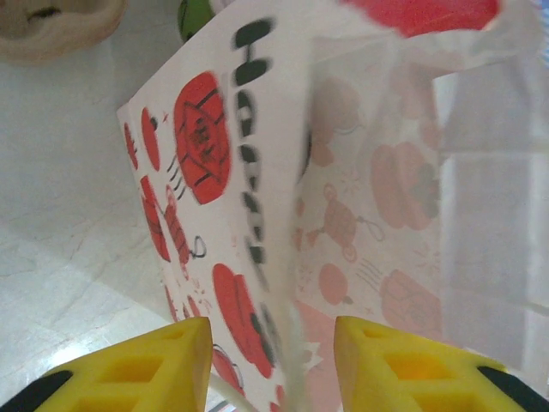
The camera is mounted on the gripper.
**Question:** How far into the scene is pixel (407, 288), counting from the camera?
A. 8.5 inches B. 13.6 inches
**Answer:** A.

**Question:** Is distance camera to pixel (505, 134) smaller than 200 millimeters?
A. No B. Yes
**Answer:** B.

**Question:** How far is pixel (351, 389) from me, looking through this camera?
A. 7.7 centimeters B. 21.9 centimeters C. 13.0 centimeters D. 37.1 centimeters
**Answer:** A.

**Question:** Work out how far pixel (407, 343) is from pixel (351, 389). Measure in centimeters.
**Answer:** 1.7 centimeters

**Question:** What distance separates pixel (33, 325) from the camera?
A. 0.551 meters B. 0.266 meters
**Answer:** B.

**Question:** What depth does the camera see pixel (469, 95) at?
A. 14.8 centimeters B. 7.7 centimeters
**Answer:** A.

